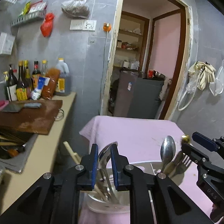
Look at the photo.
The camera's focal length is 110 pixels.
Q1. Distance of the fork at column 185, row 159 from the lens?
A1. 14.6 centimeters.

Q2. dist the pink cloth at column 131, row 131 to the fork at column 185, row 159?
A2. 30.4 centimeters.

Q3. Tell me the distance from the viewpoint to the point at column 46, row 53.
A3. 55.5 centimeters.

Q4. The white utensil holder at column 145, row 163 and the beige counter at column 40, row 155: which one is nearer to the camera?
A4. The white utensil holder.

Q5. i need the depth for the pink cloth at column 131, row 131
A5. 44.5 centimeters.

